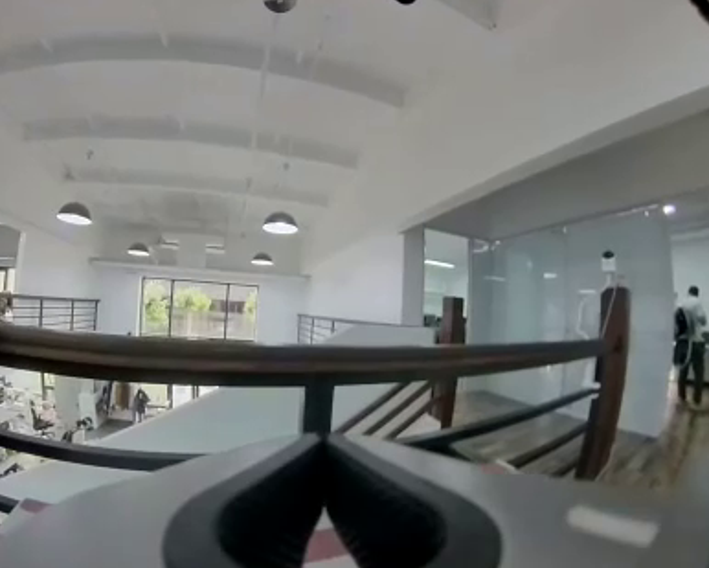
Operator: What's the distance to the surface at (96, 234) from the camera position?
Robot: approx. 4.47 m
Operator: Estimate the real-world distance between the dark rail seen at (274, 363) and the surface at (329, 79).
Robot: approx. 3.29 m
Operator: The surface at (393, 217) or the dark rail seen at (274, 363), farther from camera?
Robot: the surface at (393, 217)
Operator: camera to the surface at (315, 377) longer than camera to the surface at (480, 138)? Return a boolean.
Robot: false
Operator: Camera-to-surface at (329, 79) range?
Robot: approx. 2.70 m
Operator: Can you see whether the surface at (256, 204) or the surface at (438, 340) is farther from the camera?
Robot: the surface at (256, 204)
